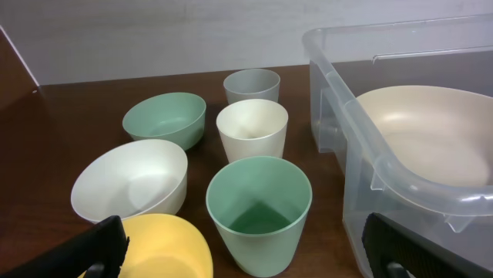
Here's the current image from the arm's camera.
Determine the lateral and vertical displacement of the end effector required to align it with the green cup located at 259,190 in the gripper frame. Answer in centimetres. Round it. Right by 1 centimetre, down by 7 centimetres
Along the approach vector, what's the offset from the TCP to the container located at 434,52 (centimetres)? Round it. 27 centimetres
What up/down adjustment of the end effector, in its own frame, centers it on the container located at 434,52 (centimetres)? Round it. Up by 3 centimetres
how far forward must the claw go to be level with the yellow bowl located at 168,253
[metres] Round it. 0.09 metres
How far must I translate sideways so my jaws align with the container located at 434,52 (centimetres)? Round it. Right by 24 centimetres
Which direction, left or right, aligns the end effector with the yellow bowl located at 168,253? Left
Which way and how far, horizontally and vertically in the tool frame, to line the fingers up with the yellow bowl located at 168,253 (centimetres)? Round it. Left by 7 centimetres, down by 13 centimetres
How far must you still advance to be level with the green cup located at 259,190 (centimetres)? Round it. 12 centimetres
